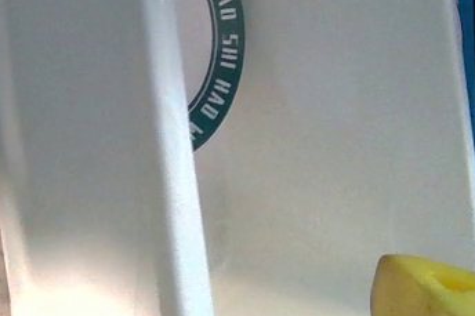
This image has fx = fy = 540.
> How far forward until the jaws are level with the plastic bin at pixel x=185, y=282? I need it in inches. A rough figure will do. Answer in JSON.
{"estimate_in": 2}
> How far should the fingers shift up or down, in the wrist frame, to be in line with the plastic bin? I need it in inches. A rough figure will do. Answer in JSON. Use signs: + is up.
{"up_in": -2}
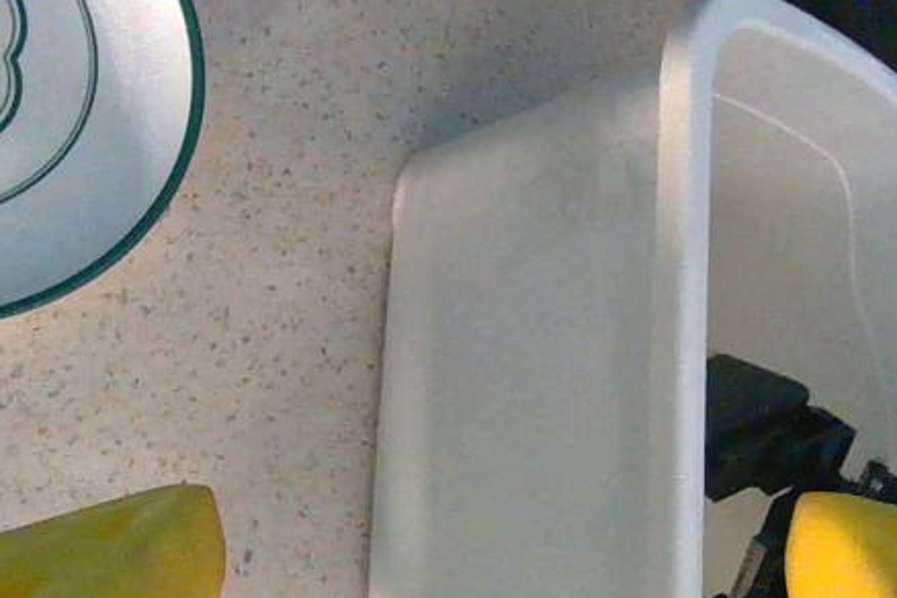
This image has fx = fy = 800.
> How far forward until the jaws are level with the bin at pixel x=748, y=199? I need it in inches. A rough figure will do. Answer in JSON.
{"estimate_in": 13}
